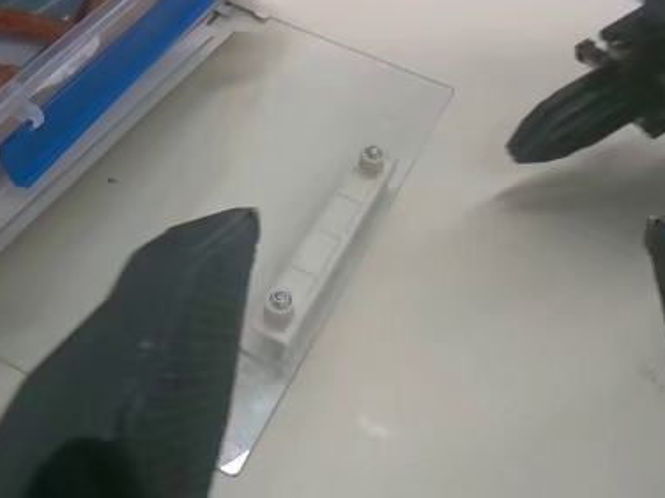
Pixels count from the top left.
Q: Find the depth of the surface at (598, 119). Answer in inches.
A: About 13.1 inches from the camera.
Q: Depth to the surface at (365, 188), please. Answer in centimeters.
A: 35.4 centimeters or so.
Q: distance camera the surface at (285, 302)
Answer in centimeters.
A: The surface at (285, 302) sits about 30.8 centimeters away.
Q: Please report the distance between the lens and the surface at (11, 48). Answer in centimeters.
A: Looks like 34.1 centimeters.
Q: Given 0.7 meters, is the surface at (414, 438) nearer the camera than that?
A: yes
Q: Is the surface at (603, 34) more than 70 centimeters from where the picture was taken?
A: no
